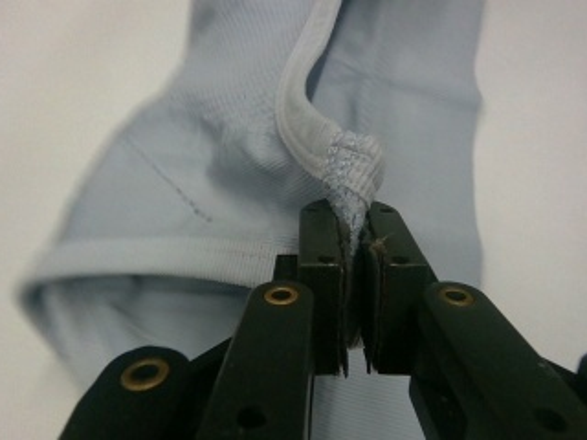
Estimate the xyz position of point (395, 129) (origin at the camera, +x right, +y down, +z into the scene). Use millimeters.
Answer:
(51, -45, 196)

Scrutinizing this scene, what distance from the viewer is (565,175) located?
0.582 feet

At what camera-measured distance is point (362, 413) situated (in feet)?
0.477

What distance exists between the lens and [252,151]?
0.168m

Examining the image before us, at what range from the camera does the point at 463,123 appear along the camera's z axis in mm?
200

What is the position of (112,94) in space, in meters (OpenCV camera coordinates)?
(-0.118, -0.082, 0.263)

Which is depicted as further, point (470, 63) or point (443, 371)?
point (470, 63)

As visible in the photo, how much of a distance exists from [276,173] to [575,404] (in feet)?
0.436

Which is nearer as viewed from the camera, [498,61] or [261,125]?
[261,125]

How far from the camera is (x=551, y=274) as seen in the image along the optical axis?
0.523ft

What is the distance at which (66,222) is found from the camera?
0.714 feet

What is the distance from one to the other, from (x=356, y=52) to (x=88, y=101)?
17.6cm

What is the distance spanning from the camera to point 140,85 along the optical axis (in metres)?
0.262

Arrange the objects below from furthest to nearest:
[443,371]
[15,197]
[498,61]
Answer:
[15,197]
[498,61]
[443,371]

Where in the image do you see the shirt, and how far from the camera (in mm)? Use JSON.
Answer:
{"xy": [195, 184], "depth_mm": 195}

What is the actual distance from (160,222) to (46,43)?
215mm

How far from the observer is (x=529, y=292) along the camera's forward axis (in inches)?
6.23

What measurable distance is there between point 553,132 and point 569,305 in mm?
86
